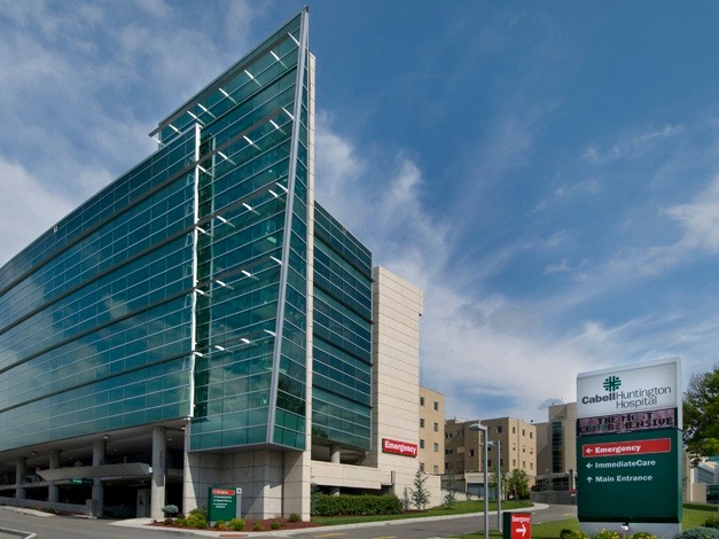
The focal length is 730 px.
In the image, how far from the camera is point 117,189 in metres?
67.1

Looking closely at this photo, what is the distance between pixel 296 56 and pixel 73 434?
3952 cm

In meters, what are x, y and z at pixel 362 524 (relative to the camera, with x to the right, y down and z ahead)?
(0.23, 17.55, 50.50)

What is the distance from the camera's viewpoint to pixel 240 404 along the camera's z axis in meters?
50.2

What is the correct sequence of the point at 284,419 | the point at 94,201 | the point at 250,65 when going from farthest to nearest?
the point at 94,201 → the point at 250,65 → the point at 284,419

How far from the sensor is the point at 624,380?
31309 mm

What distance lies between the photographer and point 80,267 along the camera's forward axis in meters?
71.2

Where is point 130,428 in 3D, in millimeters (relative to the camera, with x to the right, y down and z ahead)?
(-18461, 12778, 58918)

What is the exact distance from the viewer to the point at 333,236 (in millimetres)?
66233

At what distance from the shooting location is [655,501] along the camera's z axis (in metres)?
29.8

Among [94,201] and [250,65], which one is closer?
[250,65]

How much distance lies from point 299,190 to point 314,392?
1668 centimetres

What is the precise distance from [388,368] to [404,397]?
13.7 ft

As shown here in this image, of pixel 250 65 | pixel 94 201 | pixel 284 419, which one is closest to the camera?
pixel 284 419

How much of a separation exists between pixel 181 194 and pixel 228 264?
9.03 metres

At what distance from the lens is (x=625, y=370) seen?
31.2 metres

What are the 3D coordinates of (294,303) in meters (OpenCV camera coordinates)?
(-4.66, 2.41, 52.18)

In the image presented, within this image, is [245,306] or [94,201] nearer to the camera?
[245,306]

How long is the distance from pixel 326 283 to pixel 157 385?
16.5 metres

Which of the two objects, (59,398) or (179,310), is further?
(59,398)

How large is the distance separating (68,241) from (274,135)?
31.3 meters

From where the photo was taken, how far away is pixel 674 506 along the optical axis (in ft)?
95.8

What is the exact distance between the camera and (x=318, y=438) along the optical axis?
60444 mm
